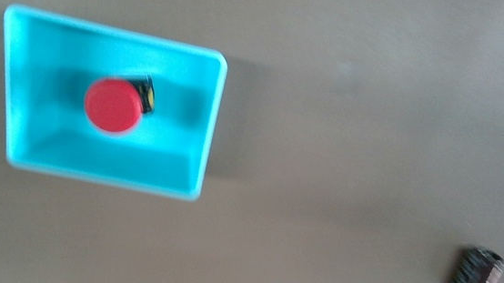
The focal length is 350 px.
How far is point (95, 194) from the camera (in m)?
0.346
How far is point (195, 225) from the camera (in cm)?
36.1
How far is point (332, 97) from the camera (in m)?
0.310
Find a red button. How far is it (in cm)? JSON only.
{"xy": [113, 99], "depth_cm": 23.1}
